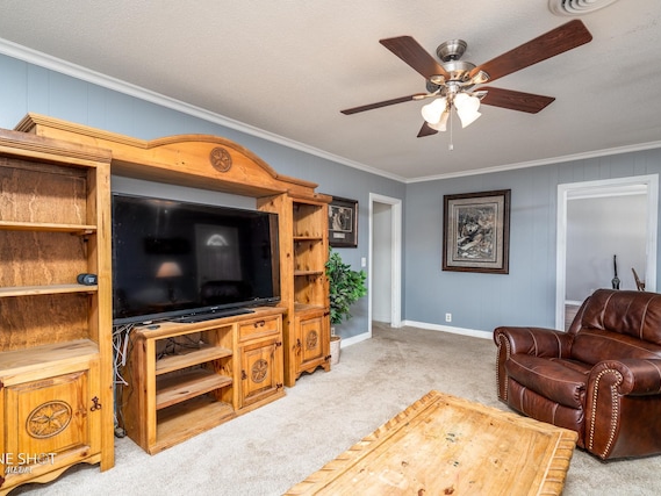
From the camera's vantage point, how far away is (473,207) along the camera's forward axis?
4930 millimetres

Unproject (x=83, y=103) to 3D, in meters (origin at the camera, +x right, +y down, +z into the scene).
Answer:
(-1.65, -0.96, 2.26)

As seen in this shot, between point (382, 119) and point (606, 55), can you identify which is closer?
point (606, 55)

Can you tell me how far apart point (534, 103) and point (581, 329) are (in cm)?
202

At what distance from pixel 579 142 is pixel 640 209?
446 cm

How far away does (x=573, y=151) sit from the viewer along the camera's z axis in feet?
13.1

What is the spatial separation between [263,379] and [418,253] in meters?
3.54

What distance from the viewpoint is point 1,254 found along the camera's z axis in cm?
192

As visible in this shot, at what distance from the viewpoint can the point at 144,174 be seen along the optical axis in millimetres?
2410

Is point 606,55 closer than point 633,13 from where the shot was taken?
No

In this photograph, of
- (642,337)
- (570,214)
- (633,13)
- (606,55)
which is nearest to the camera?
(633,13)

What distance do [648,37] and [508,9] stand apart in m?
0.89

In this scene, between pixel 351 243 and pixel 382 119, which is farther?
pixel 351 243

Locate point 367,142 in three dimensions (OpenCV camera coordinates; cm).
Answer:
(41, -115, 368)

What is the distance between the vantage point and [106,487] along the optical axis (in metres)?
1.81

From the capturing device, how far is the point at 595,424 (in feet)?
6.56

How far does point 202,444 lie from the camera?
2.20m

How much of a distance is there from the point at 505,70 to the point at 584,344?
89.7 inches

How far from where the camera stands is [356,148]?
388cm

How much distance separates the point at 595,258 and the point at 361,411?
274 inches

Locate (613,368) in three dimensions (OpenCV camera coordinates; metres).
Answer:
(1.64, 0.70, 1.95)

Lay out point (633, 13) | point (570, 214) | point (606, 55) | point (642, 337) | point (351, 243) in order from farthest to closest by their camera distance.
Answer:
point (570, 214), point (351, 243), point (642, 337), point (606, 55), point (633, 13)

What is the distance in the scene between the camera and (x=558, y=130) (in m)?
3.28
